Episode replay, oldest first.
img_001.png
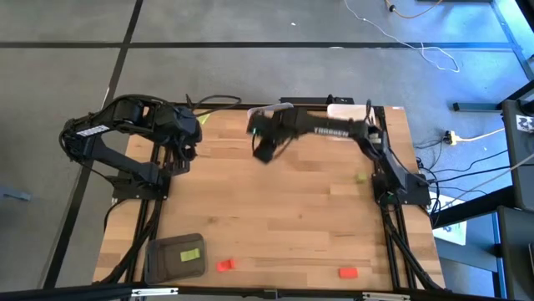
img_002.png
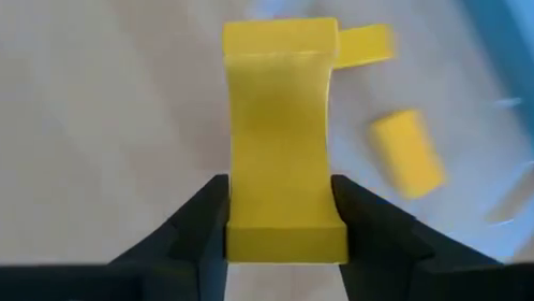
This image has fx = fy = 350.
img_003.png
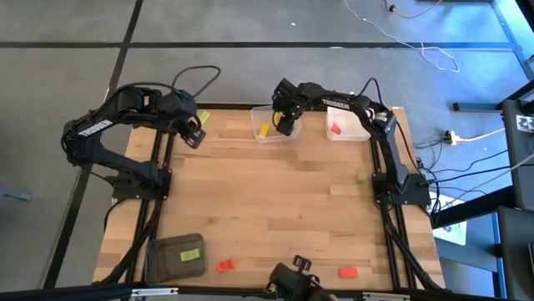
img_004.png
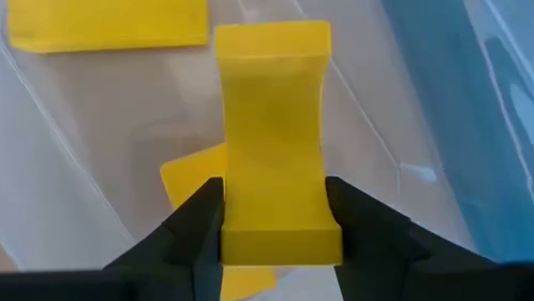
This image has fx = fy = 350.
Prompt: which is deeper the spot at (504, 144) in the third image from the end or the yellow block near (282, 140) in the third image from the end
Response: the spot at (504, 144) in the third image from the end

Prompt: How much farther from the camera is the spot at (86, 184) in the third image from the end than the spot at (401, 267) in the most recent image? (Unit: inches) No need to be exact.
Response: 6 in

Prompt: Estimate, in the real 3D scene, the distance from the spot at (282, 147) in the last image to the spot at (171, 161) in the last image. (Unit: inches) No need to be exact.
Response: 3 in

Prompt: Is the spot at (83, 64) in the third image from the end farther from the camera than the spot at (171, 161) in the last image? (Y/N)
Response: Y

